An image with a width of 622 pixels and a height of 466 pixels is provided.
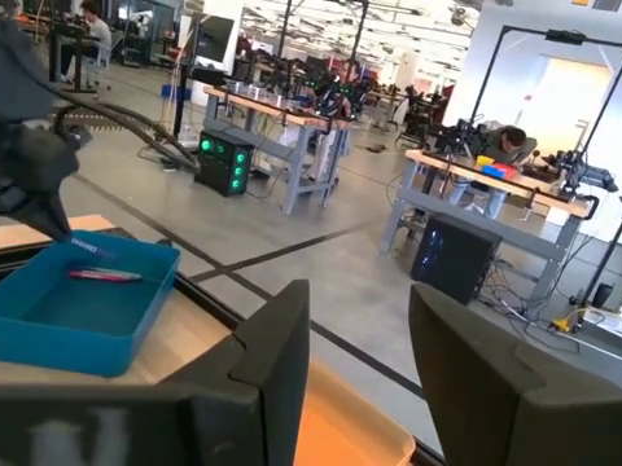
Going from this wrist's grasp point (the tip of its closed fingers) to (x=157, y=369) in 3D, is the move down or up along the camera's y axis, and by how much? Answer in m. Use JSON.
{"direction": "down", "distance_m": 0.162}

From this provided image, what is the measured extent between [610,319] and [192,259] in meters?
2.835

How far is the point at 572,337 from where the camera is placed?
2.808 meters

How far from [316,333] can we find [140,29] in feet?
16.331

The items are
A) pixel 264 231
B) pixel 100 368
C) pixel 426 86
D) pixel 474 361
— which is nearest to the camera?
pixel 474 361

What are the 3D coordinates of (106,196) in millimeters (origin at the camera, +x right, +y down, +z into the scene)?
(-1509, -273, 3098)

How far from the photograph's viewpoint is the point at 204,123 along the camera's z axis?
12.642 ft

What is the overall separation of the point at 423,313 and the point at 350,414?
1.602ft

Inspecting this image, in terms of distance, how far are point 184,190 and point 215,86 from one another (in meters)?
1.010

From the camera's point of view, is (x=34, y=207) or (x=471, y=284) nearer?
(x=34, y=207)

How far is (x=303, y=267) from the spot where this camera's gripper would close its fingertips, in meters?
2.737

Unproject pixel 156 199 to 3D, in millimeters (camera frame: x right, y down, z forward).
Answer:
(-1202, -257, 3259)

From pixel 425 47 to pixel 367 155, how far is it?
1.579m

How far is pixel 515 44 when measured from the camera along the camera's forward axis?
340.7 centimetres

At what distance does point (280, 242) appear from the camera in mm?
3092

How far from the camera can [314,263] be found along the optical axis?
114.82 inches

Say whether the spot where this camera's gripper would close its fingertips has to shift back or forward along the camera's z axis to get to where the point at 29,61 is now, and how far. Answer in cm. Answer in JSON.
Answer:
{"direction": "forward", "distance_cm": 24.5}

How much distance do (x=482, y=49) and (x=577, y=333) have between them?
3614 mm

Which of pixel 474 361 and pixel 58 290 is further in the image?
pixel 58 290

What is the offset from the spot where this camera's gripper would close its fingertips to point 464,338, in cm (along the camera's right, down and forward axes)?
(1.4, 0.1, -3.7)

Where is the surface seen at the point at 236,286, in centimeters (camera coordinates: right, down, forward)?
(-42.5, 30.7, 239.8)

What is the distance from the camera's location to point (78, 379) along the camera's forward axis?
507 mm

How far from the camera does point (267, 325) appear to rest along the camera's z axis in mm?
78

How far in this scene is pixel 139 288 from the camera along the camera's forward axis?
0.706 m

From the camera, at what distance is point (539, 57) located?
3.469m

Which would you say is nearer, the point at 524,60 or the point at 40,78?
the point at 40,78

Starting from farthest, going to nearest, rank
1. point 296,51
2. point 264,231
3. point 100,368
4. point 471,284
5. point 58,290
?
point 296,51 → point 264,231 → point 471,284 → point 58,290 → point 100,368
